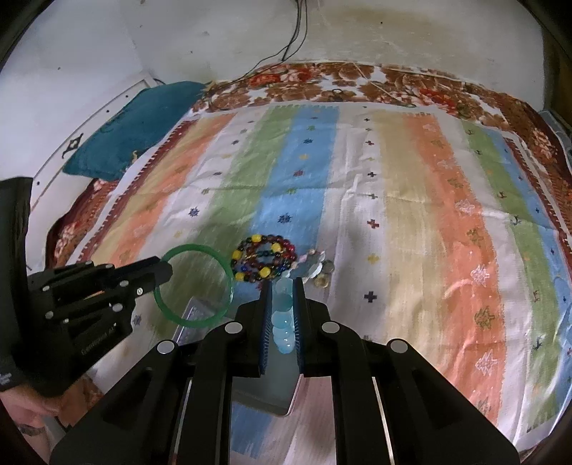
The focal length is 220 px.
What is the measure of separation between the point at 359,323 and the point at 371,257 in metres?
0.09

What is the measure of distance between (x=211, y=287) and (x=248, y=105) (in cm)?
66.4

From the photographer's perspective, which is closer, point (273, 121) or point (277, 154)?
point (277, 154)

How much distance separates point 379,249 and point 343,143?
10.79 inches

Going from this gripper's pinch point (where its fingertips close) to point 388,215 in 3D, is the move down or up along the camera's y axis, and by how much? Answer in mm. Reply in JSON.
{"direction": "up", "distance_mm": 65}

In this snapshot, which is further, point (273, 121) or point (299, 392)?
point (273, 121)

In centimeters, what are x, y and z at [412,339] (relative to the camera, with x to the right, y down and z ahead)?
(15.1, 12.6, 20.8)

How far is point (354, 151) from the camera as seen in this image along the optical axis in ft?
1.40

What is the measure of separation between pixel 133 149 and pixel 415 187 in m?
0.84

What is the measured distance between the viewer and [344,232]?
31.6 centimetres

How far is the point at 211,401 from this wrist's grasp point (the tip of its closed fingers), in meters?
0.09

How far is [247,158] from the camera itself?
1.566 ft

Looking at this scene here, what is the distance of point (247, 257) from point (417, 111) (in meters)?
0.64

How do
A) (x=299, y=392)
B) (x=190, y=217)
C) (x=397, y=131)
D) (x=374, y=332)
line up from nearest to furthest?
1. (x=299, y=392)
2. (x=374, y=332)
3. (x=190, y=217)
4. (x=397, y=131)

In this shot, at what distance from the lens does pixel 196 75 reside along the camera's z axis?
832mm

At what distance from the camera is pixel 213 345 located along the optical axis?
0.221ft

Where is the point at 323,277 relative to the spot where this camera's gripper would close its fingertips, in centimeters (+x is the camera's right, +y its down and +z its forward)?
(4.9, 2.1, 15.5)

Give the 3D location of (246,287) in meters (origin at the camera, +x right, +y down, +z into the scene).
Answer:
(-0.055, 0.075, 0.297)

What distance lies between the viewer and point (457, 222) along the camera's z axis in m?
0.28

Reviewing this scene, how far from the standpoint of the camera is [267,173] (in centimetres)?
43.4

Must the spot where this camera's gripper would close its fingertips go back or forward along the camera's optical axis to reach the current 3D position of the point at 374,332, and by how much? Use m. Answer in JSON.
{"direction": "forward", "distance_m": 0.094}

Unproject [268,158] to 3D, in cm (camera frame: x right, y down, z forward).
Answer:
(-3.7, -16.5, 46.2)

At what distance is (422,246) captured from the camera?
0.28 metres

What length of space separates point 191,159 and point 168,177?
0.08 m

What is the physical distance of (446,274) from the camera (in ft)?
0.80

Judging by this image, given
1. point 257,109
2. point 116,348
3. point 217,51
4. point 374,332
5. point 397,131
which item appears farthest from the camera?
point 217,51
